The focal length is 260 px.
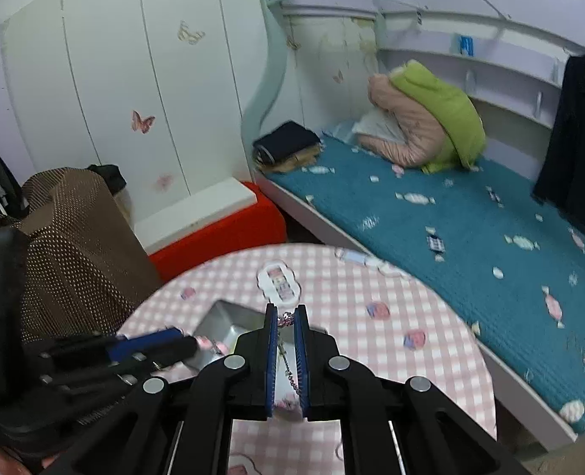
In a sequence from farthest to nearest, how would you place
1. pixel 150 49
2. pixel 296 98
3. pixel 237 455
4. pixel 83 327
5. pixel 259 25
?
pixel 296 98, pixel 259 25, pixel 150 49, pixel 83 327, pixel 237 455

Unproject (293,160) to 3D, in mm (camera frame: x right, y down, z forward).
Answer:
(5, -388, 1290)

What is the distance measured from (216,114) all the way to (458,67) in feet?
4.772

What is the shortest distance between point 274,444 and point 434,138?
1.285m

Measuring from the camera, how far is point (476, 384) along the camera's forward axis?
221mm

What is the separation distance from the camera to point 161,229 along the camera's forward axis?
1.151 metres

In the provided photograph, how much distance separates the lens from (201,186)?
1398 mm

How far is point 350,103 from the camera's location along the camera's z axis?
5.331 ft

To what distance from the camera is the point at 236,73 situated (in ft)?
3.827

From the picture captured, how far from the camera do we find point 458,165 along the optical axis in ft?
3.854

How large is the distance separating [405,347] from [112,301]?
716 millimetres

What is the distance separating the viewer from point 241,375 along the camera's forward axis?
0.072 m

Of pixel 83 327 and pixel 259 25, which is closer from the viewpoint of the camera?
pixel 83 327

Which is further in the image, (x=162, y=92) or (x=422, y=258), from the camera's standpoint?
(x=162, y=92)

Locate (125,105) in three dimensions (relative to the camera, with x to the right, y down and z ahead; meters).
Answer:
(-0.790, -0.643, 0.951)

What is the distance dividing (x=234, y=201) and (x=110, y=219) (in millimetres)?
597

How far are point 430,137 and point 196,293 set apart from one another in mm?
1183

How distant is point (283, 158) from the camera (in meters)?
1.271

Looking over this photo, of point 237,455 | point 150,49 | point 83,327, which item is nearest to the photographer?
point 237,455

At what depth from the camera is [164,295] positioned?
40.8 cm

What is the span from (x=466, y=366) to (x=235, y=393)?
0.317 metres

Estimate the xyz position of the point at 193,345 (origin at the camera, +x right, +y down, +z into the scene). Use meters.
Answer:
(-0.069, 0.075, 0.162)

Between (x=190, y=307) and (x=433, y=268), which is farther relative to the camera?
(x=433, y=268)
